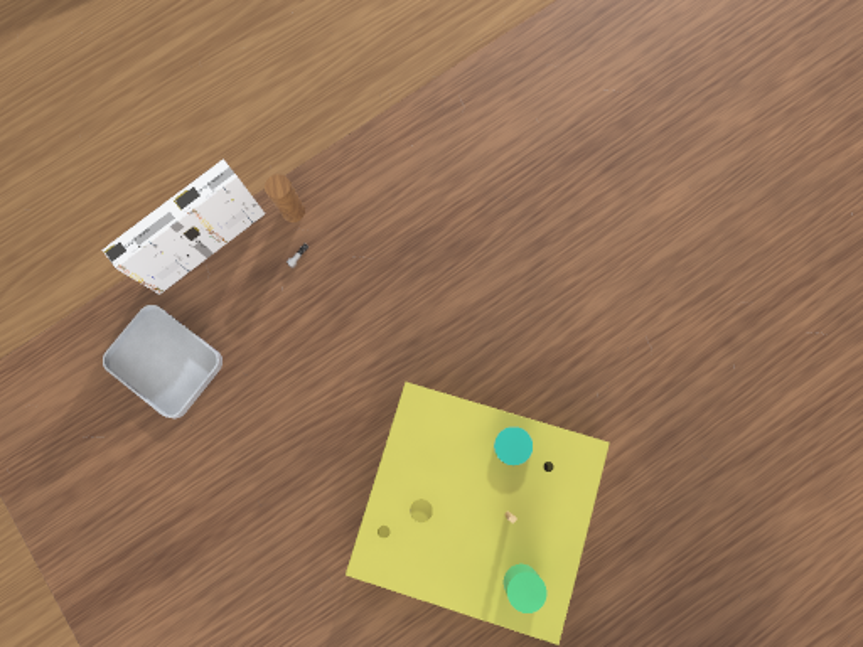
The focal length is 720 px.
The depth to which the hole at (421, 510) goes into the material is 0.5 cm.
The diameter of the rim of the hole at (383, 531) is 1.0 cm.
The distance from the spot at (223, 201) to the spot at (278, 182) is 4.9 cm.
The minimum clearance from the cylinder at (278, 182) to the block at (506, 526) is 18.7 cm.
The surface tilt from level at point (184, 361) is 0 degrees.
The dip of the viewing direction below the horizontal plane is 78 degrees.
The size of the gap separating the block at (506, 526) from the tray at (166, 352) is 16.6 cm.
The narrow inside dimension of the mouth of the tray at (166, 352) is 6.8 cm.
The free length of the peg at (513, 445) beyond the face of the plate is 1.1 cm.
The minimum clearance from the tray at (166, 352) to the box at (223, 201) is 1.2 cm.
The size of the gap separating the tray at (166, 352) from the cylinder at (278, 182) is 13.3 cm.
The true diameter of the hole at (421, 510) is 1.8 cm.
